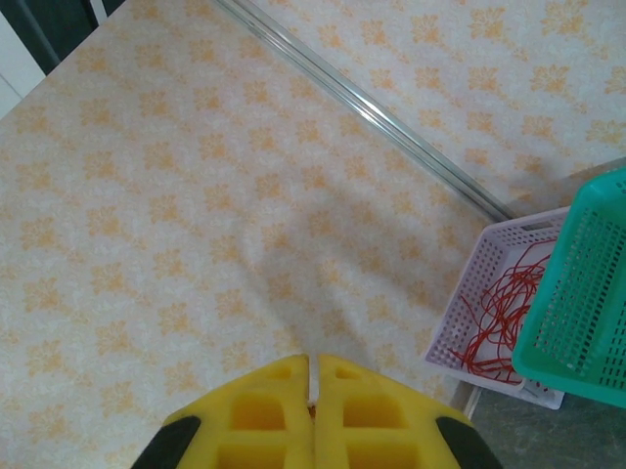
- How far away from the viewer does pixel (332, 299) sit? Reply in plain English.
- The z-distance from the camera to pixel (332, 299) is 0.722 m.
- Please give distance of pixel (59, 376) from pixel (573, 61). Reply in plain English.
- A straight line from pixel (59, 376) to pixel (573, 61) would be 0.864 m long.
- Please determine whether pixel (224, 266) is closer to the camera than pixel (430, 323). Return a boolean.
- true
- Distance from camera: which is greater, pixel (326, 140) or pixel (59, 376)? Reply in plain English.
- Of pixel (326, 140) and pixel (59, 376), the one sitting further away is pixel (326, 140).
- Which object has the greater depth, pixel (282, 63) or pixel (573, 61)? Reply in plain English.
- From the camera's viewpoint, the farther of pixel (282, 63) and pixel (573, 61) is pixel (282, 63).
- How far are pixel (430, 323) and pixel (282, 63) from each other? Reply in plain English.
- The estimated distance from pixel (282, 63) to pixel (430, 323) is 0.608 m.
